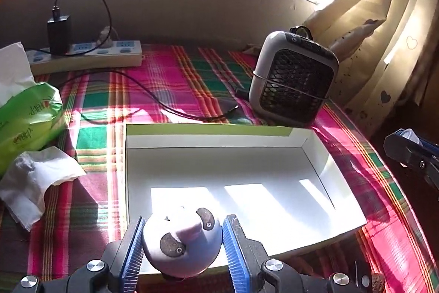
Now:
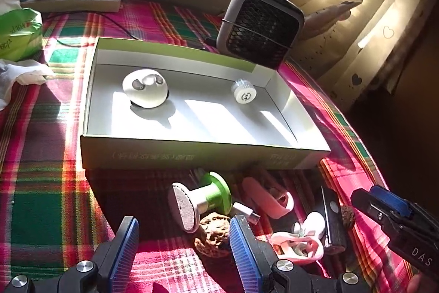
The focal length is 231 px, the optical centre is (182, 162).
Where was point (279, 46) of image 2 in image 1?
[314, 98]
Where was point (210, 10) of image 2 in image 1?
[234, 44]
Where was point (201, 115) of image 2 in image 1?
[241, 202]
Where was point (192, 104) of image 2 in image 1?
[232, 190]
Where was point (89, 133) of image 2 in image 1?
hidden
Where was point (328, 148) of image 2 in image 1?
[364, 221]
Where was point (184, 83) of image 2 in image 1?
[221, 159]
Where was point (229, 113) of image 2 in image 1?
[268, 193]
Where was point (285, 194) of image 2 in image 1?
hidden
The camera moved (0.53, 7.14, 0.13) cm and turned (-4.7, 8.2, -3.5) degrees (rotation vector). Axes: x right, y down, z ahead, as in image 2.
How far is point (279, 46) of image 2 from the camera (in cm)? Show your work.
Match in image 1: (314, 98)
Lens distortion: too large to triangulate
Depth by eye ~ 29.5 cm
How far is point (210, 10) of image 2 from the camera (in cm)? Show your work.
Match in image 1: (234, 44)
Lens distortion: too large to triangulate
Depth by eye ~ 53.2 cm
